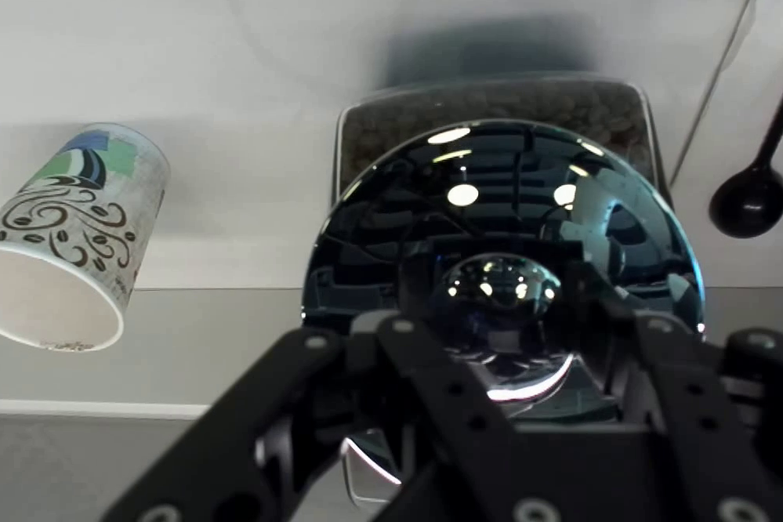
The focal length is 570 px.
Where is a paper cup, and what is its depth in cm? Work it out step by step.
Pixel: (69, 223)
Opposite edges: (21, 188), (128, 304)
Apparent span = √((128 - 21)² + (304 - 188)²) = 158 px
Real span ≈ 8.0 cm
Depth = focal length × real span / apparent span = 570 × 8.0 / 158 = 28.9 cm
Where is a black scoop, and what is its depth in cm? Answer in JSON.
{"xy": [753, 196], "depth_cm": 33.9}
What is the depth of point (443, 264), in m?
0.19
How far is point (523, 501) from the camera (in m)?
0.07
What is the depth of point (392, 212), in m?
0.19
